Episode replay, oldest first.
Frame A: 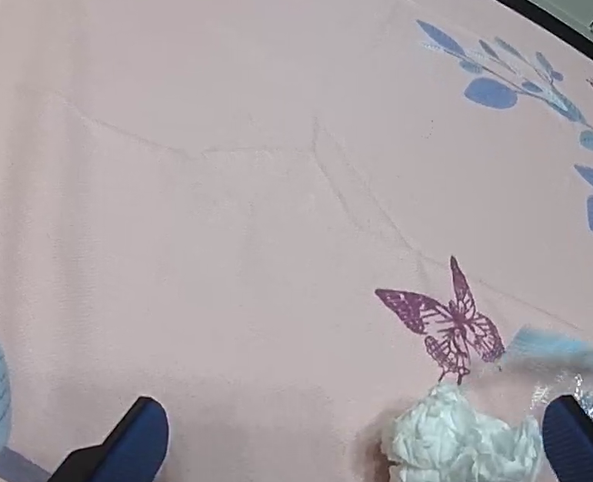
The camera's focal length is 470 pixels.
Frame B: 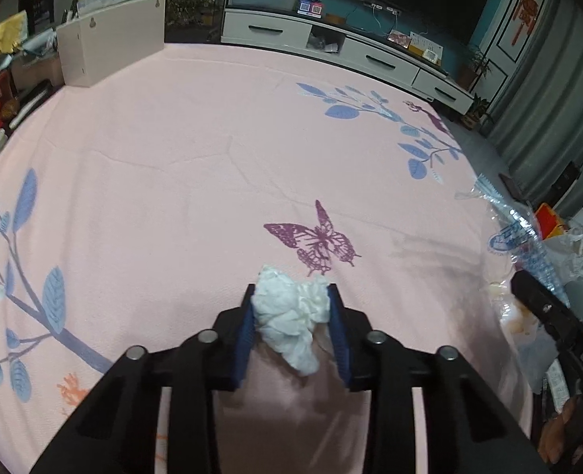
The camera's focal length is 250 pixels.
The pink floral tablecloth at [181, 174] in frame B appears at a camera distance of 16.1cm.
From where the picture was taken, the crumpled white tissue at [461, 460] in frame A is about 12.3cm away.
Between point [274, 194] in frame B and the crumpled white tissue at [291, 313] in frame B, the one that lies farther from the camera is point [274, 194] in frame B.
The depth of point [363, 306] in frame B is 13.8cm.
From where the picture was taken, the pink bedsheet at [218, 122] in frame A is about 20.7cm away.
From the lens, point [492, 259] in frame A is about 21.0cm away.
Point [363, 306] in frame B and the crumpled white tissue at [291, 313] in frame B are 5.5cm apart.
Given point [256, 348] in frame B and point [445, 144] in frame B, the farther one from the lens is point [445, 144] in frame B.
